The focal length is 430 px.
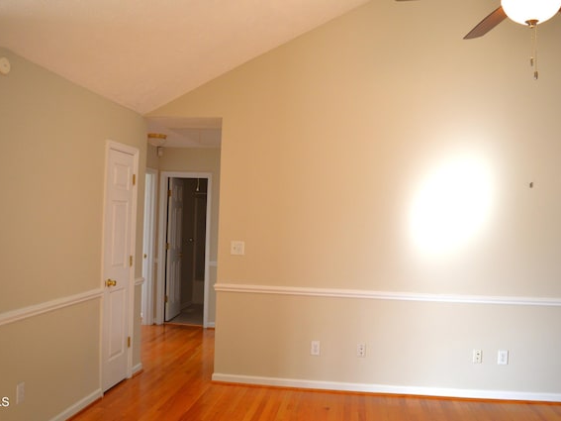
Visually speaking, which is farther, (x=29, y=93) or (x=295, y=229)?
(x=295, y=229)

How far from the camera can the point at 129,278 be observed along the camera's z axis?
4.18 metres

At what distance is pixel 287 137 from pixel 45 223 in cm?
213

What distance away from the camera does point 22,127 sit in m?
2.77

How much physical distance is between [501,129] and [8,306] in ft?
13.3

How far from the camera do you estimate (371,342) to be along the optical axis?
394 cm

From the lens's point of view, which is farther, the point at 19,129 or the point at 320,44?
the point at 320,44

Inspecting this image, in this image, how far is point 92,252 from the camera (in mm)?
3578

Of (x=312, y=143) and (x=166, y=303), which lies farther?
(x=166, y=303)

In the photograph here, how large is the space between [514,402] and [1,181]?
14.0ft

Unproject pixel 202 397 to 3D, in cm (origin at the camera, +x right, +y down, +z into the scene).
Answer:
(-67, 160, 375)

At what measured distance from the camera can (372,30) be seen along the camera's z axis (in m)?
4.01

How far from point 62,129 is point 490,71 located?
3596 millimetres

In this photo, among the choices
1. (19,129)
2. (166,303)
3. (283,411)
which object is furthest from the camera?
(166,303)

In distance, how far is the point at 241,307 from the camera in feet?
13.5

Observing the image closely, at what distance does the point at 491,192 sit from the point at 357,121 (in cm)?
137

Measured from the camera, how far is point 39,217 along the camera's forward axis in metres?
2.93

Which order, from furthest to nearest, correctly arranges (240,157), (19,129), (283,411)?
(240,157), (283,411), (19,129)

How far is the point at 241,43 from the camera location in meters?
3.77

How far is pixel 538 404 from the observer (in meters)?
3.70

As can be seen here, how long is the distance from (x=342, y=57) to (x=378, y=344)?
8.72ft

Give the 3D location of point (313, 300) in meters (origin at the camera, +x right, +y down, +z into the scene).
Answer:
(0.30, 0.83, 4.01)

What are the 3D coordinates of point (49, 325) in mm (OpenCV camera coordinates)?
(-1597, 796, 3067)
